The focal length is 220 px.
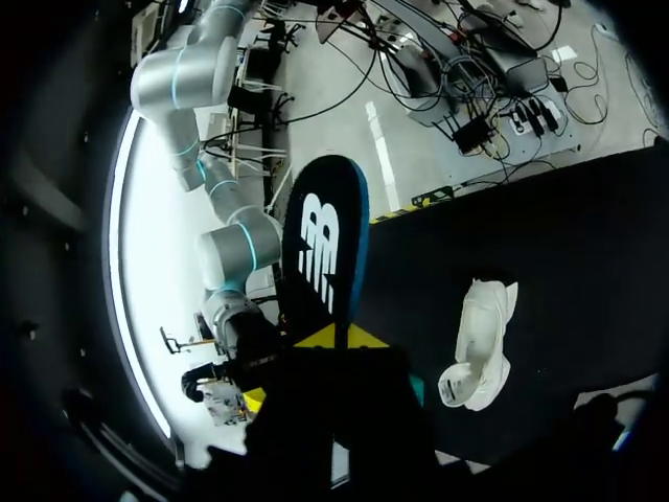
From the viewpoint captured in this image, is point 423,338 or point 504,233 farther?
point 423,338

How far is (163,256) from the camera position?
224.1 centimetres

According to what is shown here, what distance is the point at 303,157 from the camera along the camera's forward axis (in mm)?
2454

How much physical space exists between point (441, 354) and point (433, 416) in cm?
21.6

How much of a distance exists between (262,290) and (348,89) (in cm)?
280.3

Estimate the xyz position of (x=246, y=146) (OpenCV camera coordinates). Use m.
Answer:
(-1.312, -1.401, 2.688)

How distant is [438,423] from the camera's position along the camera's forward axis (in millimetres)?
402

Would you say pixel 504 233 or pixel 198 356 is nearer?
pixel 504 233

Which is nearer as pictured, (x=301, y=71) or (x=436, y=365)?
(x=436, y=365)

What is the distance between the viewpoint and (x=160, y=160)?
226.5 centimetres

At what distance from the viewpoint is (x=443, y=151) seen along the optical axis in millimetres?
1020

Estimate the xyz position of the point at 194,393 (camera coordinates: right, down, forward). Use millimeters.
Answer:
(-1606, 1641, 1636)

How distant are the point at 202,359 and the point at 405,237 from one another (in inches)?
122.68

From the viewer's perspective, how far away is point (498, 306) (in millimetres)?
254

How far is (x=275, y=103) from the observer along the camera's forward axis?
281.1cm

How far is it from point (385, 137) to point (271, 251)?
1.39 m

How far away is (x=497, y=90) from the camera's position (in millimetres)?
614

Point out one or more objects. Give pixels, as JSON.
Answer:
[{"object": "insole", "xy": [325, 241]}]
